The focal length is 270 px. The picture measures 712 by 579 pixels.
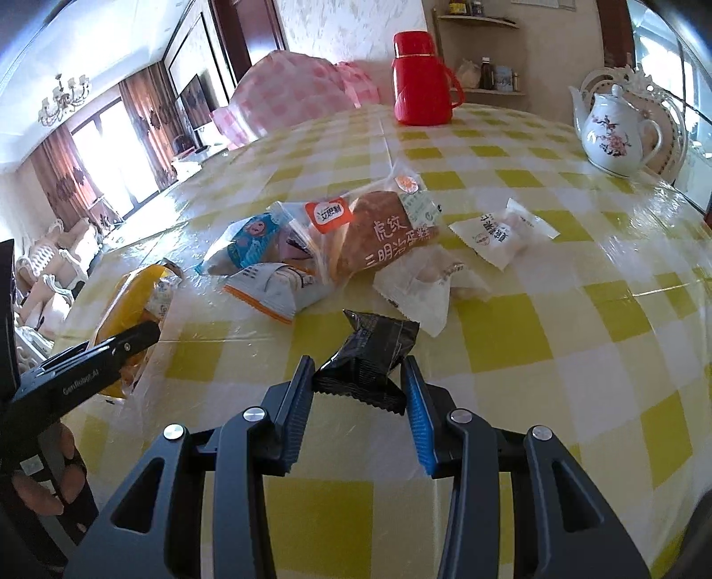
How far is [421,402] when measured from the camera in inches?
3.40

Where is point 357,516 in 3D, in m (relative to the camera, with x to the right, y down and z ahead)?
(0.000, 0.107, 0.101)

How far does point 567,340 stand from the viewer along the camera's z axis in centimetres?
13.9

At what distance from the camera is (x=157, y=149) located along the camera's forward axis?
338.7 centimetres

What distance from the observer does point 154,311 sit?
16.7 centimetres

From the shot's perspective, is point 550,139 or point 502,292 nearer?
point 502,292

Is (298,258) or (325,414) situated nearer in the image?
(325,414)

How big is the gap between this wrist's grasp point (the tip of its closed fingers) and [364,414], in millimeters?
30

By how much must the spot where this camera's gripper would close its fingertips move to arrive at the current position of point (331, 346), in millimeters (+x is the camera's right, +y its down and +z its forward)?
(-18, -4, 44)

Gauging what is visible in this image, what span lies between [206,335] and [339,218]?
5.62 inches

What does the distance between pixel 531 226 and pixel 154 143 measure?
18.202ft

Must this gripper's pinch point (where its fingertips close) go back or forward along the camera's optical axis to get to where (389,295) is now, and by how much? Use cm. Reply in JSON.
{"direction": "forward", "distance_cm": 4.9}

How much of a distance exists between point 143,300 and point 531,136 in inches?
26.74

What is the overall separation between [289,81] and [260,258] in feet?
3.926

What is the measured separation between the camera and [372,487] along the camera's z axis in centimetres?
11.1

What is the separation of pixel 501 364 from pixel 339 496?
116mm

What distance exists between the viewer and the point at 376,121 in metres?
0.601

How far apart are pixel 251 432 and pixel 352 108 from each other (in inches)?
52.27

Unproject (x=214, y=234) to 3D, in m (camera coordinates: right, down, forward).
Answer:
(-0.188, -0.081, 0.320)

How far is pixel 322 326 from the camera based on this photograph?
18.6cm

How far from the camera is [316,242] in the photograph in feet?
0.600

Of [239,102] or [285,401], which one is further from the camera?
[239,102]

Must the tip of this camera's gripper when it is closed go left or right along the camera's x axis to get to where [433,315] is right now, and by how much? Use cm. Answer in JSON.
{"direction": "right", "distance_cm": 4.3}

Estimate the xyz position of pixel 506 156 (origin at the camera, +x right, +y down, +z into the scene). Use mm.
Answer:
(235, -219, 345)

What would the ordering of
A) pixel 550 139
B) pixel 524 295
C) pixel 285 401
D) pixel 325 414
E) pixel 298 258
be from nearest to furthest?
1. pixel 285 401
2. pixel 325 414
3. pixel 524 295
4. pixel 298 258
5. pixel 550 139

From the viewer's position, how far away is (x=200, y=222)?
36.1 cm

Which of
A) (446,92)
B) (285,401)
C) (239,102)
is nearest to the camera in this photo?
(285,401)
